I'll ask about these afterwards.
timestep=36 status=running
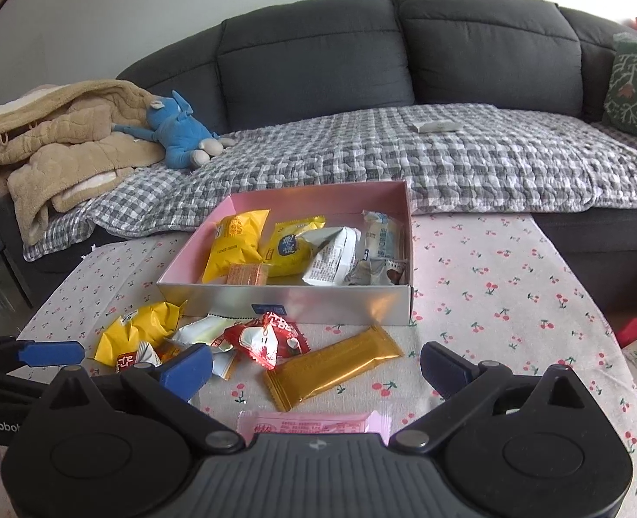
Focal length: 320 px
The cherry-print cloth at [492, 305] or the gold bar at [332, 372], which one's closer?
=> gold bar
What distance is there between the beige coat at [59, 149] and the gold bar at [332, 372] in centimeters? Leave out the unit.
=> 96.3
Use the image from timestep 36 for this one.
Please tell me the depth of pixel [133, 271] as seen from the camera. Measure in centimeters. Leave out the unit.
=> 44.0
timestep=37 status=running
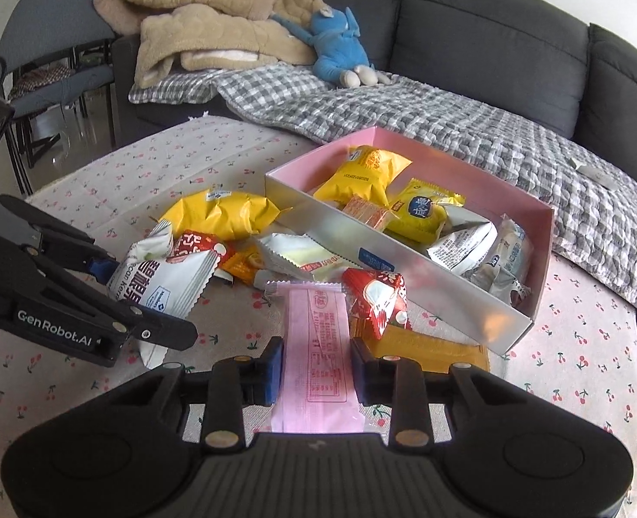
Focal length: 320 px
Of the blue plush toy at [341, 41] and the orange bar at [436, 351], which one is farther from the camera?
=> blue plush toy
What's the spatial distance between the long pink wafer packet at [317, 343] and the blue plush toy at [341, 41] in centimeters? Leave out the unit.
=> 79.3
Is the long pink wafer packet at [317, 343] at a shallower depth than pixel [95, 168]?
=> Yes
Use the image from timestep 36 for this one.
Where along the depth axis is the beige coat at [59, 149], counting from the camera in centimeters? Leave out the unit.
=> 66.5
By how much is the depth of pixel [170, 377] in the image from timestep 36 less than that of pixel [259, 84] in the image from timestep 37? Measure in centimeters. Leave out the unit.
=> 47.2
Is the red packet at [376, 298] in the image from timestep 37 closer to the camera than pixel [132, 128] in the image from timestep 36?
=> Yes
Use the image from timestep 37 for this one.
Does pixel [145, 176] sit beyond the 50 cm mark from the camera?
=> No
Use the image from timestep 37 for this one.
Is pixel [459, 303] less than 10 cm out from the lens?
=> No
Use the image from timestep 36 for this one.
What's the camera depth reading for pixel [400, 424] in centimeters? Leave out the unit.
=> 18.9
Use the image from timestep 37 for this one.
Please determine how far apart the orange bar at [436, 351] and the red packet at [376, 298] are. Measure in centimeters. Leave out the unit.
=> 5.5
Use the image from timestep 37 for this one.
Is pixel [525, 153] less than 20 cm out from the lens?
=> No
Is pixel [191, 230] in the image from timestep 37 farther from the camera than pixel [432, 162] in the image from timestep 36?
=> No
